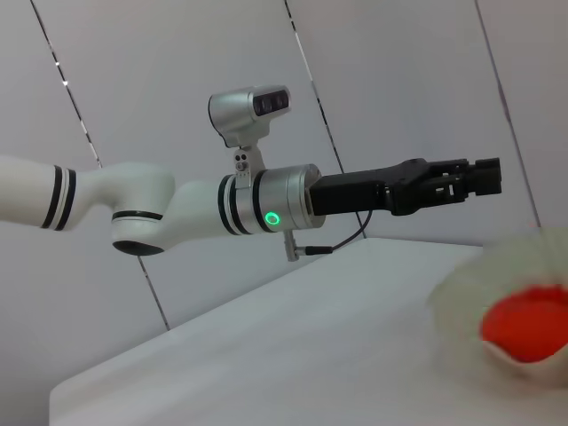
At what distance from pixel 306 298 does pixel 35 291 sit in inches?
16.27

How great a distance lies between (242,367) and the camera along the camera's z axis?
2.112 feet

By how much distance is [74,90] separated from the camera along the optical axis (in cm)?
83.8

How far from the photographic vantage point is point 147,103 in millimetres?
881

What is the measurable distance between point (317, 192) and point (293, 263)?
0.522m

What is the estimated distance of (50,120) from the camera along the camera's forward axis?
826 mm

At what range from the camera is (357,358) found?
0.559 metres

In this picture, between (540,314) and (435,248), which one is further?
(435,248)

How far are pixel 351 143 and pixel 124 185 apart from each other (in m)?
0.512

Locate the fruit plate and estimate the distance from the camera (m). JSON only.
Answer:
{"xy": [461, 306], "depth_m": 0.500}

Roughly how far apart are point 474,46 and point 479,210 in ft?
0.739

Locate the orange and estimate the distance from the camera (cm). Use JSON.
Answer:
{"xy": [525, 327], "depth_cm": 42.2}

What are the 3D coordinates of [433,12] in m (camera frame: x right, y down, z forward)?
(0.183, -0.257, 0.692)

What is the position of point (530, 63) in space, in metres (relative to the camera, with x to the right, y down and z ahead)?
(0.265, -0.167, 0.599)

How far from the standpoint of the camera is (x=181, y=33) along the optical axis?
2.946 ft

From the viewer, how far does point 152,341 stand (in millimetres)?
875

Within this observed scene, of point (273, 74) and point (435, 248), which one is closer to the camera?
point (435, 248)

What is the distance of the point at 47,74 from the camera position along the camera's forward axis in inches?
32.35

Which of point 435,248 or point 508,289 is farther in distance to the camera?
point 435,248
